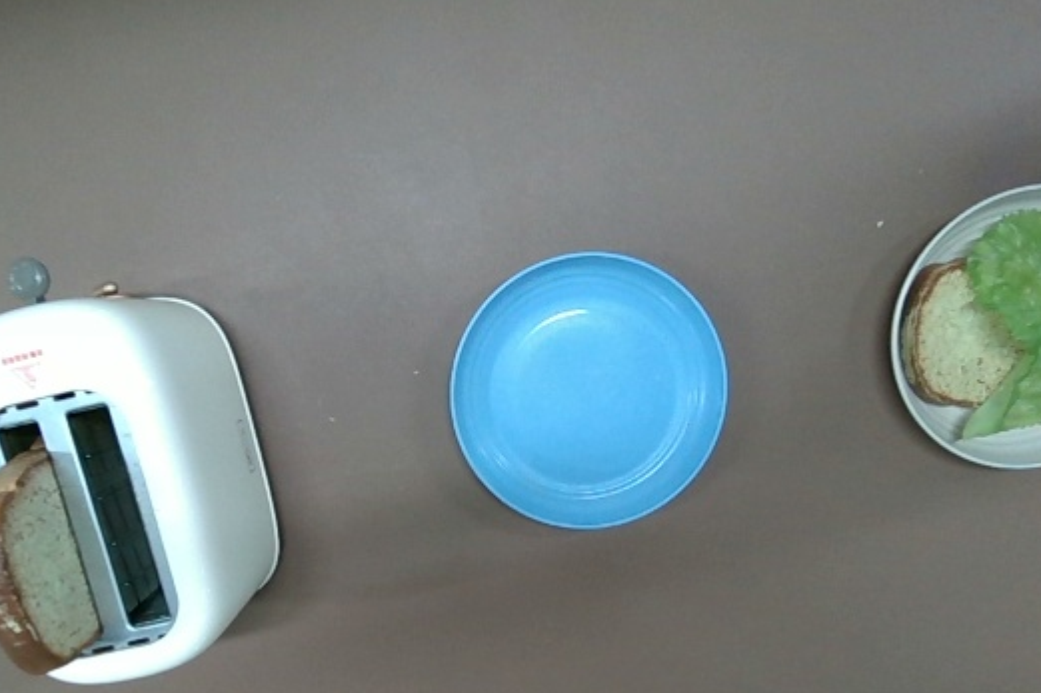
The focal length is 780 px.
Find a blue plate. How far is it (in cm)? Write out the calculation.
Location: (592, 366)
Edges: (452, 391), (726, 391)
Size in the image = 726 - 452 = 274 px
Physical size: about 19.8 cm
Depth = focal length * physical size / size in the image = 780 * 19.8 / 274 = 56.4 cm
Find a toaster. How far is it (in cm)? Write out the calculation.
Location: (124, 384)
Edges: (63, 300), (167, 667)
Size in the image = sqrt((167 - 63)^2 + (667 - 300)^2) = 381 px
Physical size: about 21.6 cm
Depth = focal length * physical size / size in the image = 780 * 21.6 / 381 = 44.2 cm
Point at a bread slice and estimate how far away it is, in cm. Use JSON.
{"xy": [18, 546], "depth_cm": 38.3}
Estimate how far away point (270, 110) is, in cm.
55.2
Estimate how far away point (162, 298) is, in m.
0.57
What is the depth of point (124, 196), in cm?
56.4
